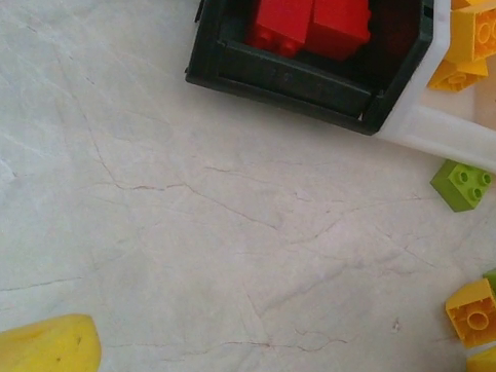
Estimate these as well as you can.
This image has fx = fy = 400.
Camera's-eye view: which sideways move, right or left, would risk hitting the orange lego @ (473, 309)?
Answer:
Right.
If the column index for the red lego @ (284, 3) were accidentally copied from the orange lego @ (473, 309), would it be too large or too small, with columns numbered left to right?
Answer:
Too large.
